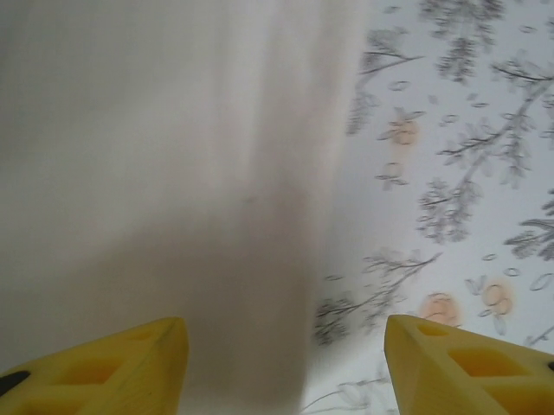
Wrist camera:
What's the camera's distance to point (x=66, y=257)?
9.9 cm.
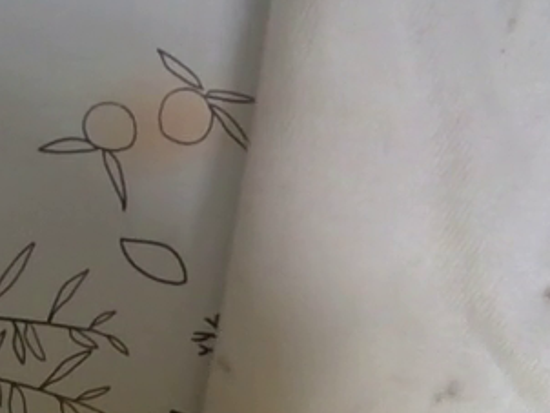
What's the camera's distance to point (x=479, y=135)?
9.6 cm.
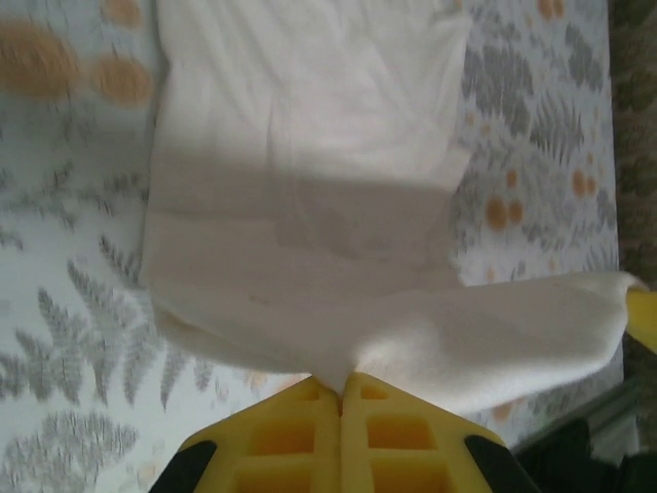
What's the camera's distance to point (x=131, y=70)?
22.1 cm.
